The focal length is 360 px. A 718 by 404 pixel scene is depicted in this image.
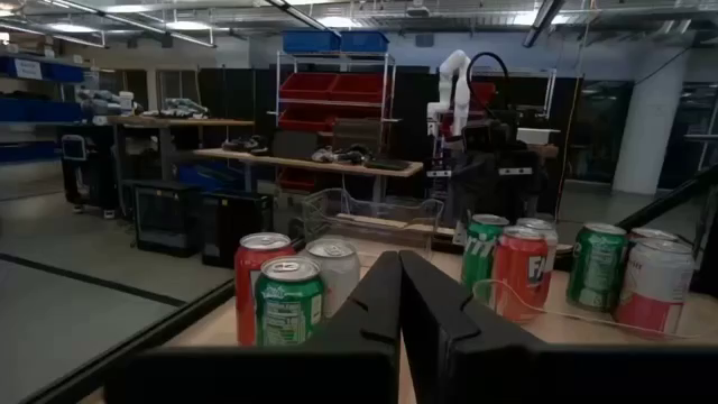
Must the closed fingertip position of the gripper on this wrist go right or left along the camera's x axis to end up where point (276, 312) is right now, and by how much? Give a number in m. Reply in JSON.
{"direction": "left", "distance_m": 0.081}

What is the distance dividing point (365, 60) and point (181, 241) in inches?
103.20

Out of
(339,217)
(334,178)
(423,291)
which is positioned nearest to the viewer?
(423,291)

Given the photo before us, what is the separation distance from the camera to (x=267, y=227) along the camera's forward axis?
2.714 meters

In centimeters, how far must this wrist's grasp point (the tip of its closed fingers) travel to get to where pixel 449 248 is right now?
67.7

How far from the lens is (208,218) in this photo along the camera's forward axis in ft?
8.769

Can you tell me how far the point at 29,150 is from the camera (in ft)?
11.599

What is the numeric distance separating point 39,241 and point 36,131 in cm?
152.4

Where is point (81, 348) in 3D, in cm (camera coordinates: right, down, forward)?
(-126.8, 64.6, 162.6)

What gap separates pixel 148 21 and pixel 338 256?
546.1 cm

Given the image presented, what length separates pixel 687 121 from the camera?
412.4cm

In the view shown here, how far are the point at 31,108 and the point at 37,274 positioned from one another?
2.090m

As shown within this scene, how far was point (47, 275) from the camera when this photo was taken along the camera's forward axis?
225.3 cm

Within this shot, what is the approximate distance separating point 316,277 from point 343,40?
4014 millimetres

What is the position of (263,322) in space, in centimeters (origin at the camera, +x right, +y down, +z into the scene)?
(-8.4, 10.0, 31.0)

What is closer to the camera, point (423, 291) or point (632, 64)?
point (423, 291)

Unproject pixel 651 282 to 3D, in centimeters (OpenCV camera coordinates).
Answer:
(37.1, 9.8, 46.1)

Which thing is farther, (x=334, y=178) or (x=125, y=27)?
(x=125, y=27)

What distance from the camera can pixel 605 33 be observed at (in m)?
4.186

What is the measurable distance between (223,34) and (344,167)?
298.4 cm

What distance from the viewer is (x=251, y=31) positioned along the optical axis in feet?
14.668

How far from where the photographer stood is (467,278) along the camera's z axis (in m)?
0.559

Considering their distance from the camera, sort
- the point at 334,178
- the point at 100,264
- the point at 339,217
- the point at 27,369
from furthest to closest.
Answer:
the point at 334,178 → the point at 100,264 → the point at 27,369 → the point at 339,217

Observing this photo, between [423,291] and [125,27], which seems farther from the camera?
[125,27]

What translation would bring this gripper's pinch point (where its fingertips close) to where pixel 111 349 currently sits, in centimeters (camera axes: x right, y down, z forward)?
(-27.0, 13.1, 26.4)

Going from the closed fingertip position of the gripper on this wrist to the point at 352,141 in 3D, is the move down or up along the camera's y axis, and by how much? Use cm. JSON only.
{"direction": "up", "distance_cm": 61.6}

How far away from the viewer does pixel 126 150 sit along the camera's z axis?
337.0 centimetres
